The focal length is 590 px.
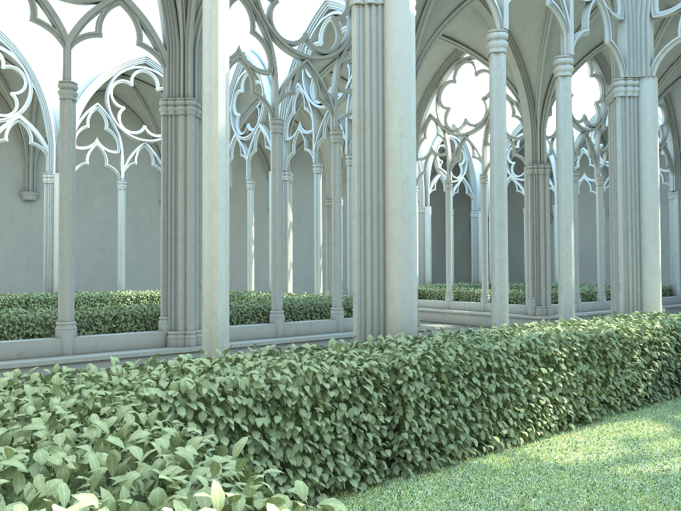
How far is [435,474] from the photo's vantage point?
406 centimetres

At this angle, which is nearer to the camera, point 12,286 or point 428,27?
point 428,27

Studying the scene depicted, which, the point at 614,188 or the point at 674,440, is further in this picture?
the point at 614,188

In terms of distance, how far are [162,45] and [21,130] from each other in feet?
40.2

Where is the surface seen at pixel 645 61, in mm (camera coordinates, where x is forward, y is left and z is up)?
(7934, -4102, 2608)

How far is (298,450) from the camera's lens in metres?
3.41

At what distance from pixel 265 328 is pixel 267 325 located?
0.21 feet

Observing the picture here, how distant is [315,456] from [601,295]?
14.8m

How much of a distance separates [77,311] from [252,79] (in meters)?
4.62

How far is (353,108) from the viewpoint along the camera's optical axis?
520 centimetres

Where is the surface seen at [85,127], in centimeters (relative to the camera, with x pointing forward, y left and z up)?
(1625, 703, 353)

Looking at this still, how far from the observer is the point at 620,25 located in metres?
8.03

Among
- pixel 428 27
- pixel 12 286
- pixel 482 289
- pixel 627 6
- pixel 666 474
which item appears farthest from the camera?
pixel 12 286

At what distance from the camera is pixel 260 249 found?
24.2 meters

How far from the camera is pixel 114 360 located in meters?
3.45

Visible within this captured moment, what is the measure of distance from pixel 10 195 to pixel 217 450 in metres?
19.8

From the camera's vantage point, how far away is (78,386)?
2.80 metres

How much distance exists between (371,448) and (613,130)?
6.45m

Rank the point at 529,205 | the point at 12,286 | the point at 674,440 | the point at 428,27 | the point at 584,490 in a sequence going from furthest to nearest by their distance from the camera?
the point at 12,286
the point at 529,205
the point at 428,27
the point at 674,440
the point at 584,490

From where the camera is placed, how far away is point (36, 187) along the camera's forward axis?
19.2 m

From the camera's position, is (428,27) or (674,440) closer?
(674,440)

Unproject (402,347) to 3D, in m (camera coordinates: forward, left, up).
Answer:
(4.68, -0.49, -0.73)

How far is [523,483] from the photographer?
3857mm
